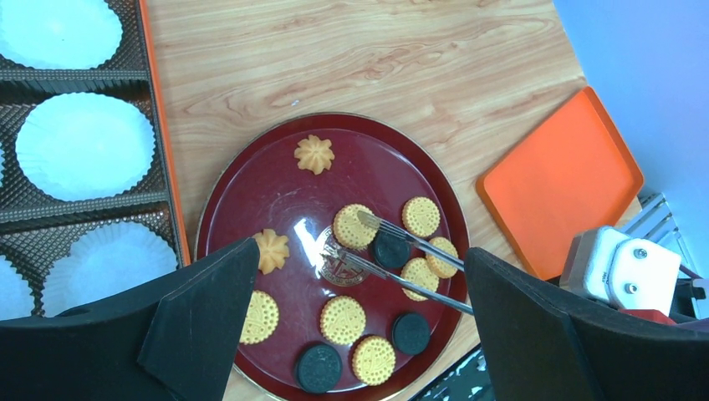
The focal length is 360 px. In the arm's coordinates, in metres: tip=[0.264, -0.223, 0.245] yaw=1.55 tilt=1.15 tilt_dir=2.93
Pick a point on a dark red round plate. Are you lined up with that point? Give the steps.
Dark red round plate: pixel (269, 195)
Going straight down, the gripper lands at: (268, 270)
Error right in the image ≈ -0.006 m
Error up in the image ≈ 0.075 m
Image right, in the arm's axes = (cos(yaw), sin(yaw)) = (cos(1.55), sin(1.55)) = (0.021, 1.000)
Image up, in the arm's axes = (-sin(yaw), cos(yaw)) = (-1.000, 0.021)
Move = error right × image right + error up × image up = -0.006 × (0.021, 1.000) + 0.075 × (-1.000, 0.021) = (-0.075, -0.004) m
Target = tip + move = (0.264, -0.223) + (-0.075, -0.004) = (0.189, -0.227) m
Length of the move = √((-0.075)² + (-0.004)²) = 0.075 m
Lined up (within 0.02 m)? 0.075 ≥ 0.02, so no
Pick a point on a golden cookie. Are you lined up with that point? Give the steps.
Golden cookie: pixel (343, 319)
Going straight down, the gripper lands at: (268, 270)
Error right in the image ≈ 0.078 m
Error up in the image ≈ -0.045 m
Image right, in the arm's axes = (cos(yaw), sin(yaw)) = (cos(1.55), sin(1.55)) = (0.021, 1.000)
Image up, in the arm's axes = (-sin(yaw), cos(yaw)) = (-1.000, 0.021)
Move = error right × image right + error up × image up = 0.078 × (0.021, 1.000) + (-0.045) × (-1.000, 0.021) = (0.047, 0.077) m
Target = tip + move = (0.264, -0.223) + (0.047, 0.077) = (0.311, -0.146) m
Length of the move = √(0.047² + 0.077²) = 0.090 m
Lined up (within 0.02 m)? 0.090 ≥ 0.02, so no
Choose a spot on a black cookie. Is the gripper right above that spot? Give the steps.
Black cookie: pixel (318, 365)
Going straight down, the gripper lands at: (268, 270)
Error right in the image ≈ 0.054 m
Error up in the image ≈ -0.089 m
Image right, in the arm's axes = (cos(yaw), sin(yaw)) = (cos(1.55), sin(1.55)) = (0.021, 1.000)
Image up, in the arm's axes = (-sin(yaw), cos(yaw)) = (-1.000, 0.021)
Move = error right × image right + error up × image up = 0.054 × (0.021, 1.000) + (-0.089) × (-1.000, 0.021) = (0.090, 0.052) m
Target = tip + move = (0.264, -0.223) + (0.090, 0.052) = (0.354, -0.171) m
Length of the move = √(0.090² + 0.052²) = 0.104 m
Lined up (within 0.02 m)? 0.104 ≥ 0.02, so no
